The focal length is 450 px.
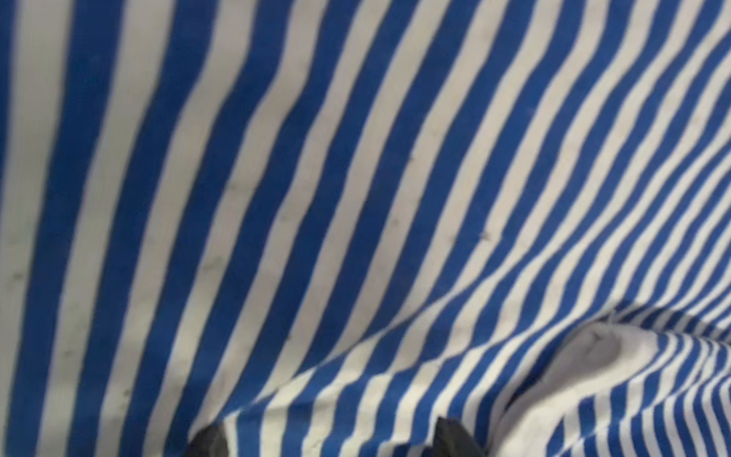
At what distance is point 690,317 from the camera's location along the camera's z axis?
16.4 cm

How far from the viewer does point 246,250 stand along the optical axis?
0.335 ft

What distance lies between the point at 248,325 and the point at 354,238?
33mm

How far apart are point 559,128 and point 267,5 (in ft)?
0.232

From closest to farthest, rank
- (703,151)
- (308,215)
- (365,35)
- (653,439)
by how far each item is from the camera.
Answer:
1. (365,35)
2. (308,215)
3. (703,151)
4. (653,439)

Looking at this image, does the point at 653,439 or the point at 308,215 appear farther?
the point at 653,439

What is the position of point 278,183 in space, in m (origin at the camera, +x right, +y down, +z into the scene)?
(-0.019, -0.009, 0.095)

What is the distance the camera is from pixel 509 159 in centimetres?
10.6

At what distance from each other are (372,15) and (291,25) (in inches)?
0.59

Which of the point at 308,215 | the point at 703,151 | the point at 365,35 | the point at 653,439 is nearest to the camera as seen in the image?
the point at 365,35

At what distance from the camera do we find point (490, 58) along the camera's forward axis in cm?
9.1

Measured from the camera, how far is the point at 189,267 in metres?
0.099

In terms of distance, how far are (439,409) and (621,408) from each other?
0.072 m

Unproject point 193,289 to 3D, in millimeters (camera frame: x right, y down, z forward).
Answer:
(-39, 13, 102)

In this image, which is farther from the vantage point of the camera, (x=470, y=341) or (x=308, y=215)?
(x=470, y=341)

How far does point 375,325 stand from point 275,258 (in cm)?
3.4

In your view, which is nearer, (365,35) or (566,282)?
(365,35)

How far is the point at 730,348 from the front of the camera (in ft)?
0.582

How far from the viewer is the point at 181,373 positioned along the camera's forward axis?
11.0cm

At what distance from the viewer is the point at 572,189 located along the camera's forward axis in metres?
0.117

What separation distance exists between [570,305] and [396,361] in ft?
0.177

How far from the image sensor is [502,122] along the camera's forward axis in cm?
10.0

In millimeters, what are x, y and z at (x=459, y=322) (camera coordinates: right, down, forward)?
(25, 24, 130)
